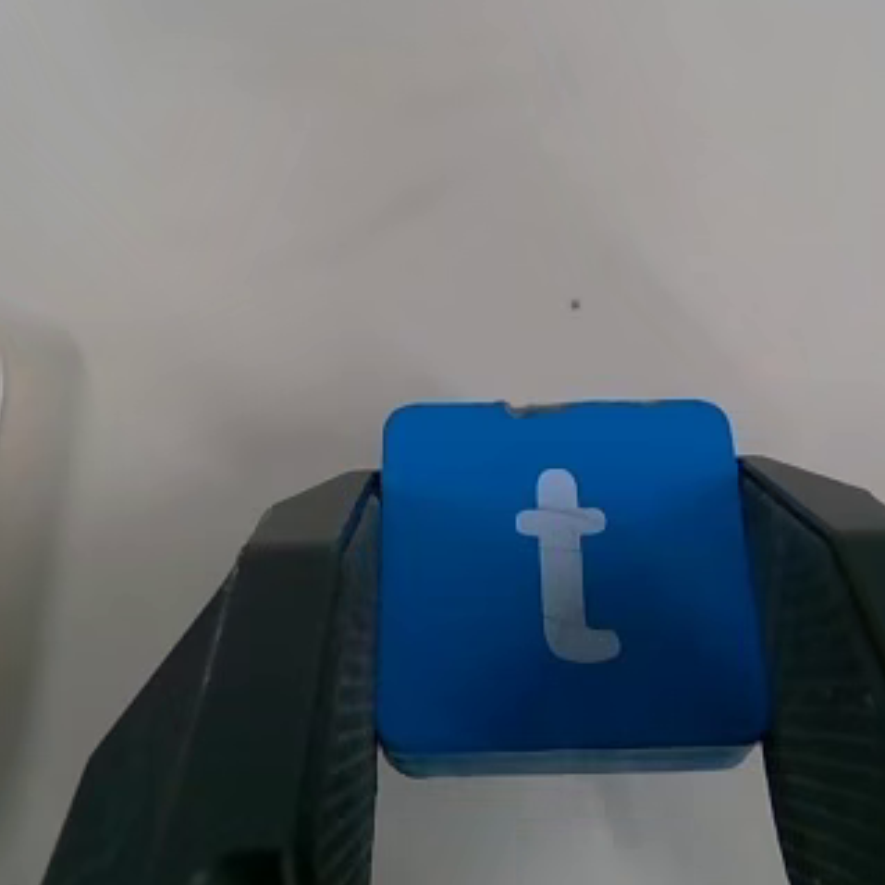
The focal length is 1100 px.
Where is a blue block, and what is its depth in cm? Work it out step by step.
Position in the image: (567, 606)
Edges: (572, 406), (572, 769)
Size in pixels = 769 - 406 = 363 px
Actual size ~ 3.2 cm
Depth = focal length * actual size / size in pixels = 1100 * 3.2 / 363 = 9.7 cm
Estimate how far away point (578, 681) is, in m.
0.088
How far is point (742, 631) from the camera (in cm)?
9.0
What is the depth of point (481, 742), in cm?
8.6
